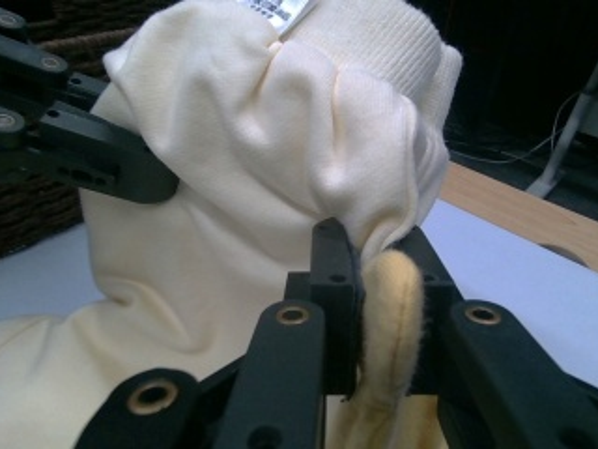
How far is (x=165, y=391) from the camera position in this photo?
5.5 cm

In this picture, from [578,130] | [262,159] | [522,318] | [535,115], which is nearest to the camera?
[262,159]

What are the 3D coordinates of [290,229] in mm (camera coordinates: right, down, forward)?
(-2, 1, 106)

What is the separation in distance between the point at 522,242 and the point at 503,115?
1.47m

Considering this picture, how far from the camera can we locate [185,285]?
137 millimetres

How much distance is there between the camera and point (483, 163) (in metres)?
1.61

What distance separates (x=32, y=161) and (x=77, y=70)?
6.52 inches

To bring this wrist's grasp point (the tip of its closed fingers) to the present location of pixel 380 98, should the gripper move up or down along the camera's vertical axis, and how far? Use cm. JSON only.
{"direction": "up", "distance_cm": 3.5}

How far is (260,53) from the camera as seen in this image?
0.310ft

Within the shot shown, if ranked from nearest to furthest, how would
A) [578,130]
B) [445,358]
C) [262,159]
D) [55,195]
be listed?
[445,358] < [262,159] < [55,195] < [578,130]

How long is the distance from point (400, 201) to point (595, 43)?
1556 millimetres

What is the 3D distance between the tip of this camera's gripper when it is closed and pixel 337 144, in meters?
0.03

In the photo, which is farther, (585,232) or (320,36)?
(585,232)

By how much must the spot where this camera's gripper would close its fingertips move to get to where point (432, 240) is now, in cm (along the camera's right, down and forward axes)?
(8.3, 0.5, 18.4)

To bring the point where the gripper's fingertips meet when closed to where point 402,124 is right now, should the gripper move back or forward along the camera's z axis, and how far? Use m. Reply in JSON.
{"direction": "back", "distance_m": 0.021}

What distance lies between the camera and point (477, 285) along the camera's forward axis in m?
0.26

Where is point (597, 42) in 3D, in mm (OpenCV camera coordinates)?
(942, -577, 1210)

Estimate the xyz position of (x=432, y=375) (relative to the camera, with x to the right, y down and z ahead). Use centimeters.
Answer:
(2.6, 2.9, 7.6)

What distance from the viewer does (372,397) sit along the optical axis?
7.6cm

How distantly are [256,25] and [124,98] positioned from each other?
37mm

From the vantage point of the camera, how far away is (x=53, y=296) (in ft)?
0.84

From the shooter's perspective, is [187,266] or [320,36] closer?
[320,36]

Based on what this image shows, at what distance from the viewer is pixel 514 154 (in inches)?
63.23

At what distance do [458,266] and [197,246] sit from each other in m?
0.20

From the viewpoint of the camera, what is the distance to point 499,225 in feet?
1.11

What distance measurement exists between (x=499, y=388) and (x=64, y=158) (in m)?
0.11

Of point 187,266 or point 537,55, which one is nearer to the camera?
point 187,266
